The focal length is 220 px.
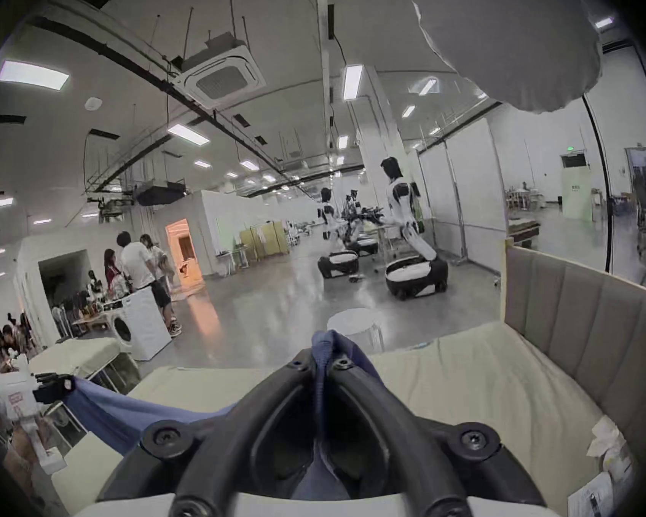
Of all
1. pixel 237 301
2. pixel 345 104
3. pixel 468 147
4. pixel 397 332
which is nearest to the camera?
pixel 397 332

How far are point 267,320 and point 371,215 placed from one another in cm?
182.4

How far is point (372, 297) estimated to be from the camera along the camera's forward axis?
259.6 cm

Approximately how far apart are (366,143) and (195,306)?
5.73 meters

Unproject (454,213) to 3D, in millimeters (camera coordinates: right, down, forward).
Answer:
(1959, -683, 2804)

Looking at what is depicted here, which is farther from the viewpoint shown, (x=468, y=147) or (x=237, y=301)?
(x=237, y=301)

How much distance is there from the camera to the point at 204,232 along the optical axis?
20.992ft

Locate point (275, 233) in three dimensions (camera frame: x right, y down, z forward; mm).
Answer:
(-1682, -904, 7551)

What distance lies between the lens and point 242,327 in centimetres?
260.5

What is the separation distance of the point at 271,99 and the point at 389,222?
231.81 inches

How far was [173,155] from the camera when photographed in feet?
21.44

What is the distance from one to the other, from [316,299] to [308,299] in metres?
0.15

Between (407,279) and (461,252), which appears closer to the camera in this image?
(407,279)

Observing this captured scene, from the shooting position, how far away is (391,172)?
2.15 metres

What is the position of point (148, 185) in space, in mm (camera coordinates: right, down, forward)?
(-5027, -2108, 4682)

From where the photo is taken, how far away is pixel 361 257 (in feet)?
15.65

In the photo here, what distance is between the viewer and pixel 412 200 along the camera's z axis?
2.07 m

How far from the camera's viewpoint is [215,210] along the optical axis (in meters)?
6.83

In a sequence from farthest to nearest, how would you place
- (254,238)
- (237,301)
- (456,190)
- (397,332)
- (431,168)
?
(254,238)
(237,301)
(431,168)
(456,190)
(397,332)

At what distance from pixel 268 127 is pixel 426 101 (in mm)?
6042

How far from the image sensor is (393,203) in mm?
2218

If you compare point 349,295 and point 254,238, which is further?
point 254,238

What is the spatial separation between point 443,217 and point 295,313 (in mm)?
2761
